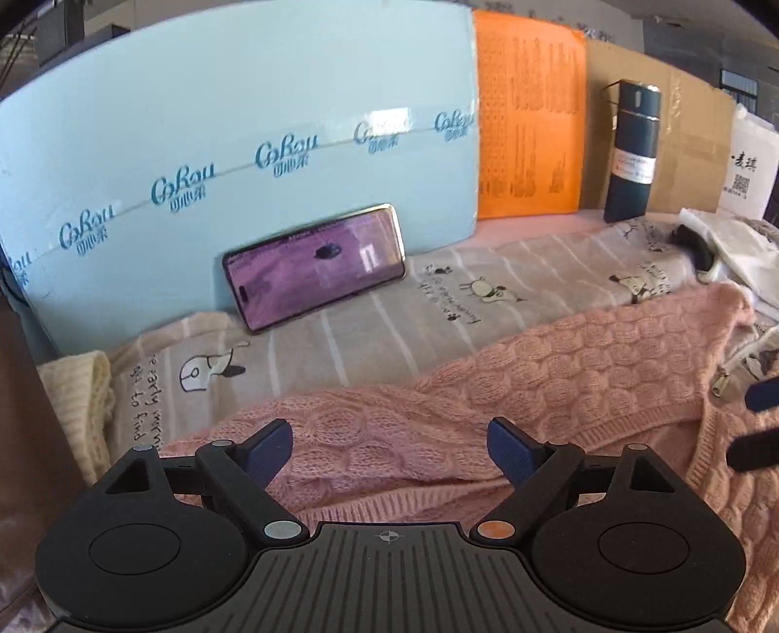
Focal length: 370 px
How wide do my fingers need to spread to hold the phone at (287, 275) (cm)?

7.0 centimeters

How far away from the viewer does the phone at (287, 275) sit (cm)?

29.8 centimeters

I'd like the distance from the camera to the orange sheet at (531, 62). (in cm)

33.4 centimeters

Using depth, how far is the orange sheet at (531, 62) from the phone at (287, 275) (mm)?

393 millimeters

